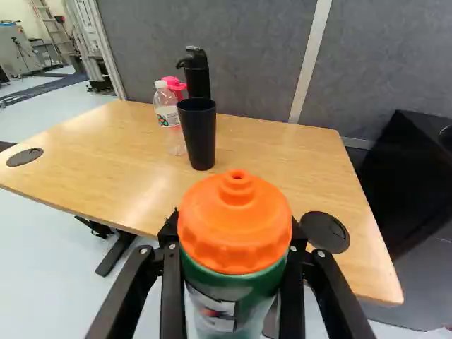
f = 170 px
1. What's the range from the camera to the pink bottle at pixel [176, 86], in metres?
0.536 m
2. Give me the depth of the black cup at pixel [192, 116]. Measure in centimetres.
35.2 cm
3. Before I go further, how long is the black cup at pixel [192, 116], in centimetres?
17.8 cm
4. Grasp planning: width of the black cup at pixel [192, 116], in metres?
0.072 m
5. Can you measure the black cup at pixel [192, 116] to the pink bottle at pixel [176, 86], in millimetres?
261 mm
